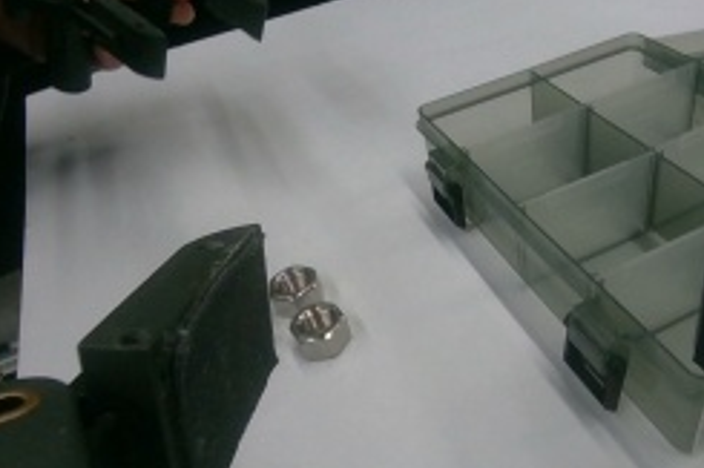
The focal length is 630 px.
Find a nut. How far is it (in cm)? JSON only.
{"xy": [323, 323], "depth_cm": 25.2}
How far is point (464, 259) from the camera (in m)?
0.279
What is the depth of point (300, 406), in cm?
23.2
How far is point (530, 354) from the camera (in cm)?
23.4
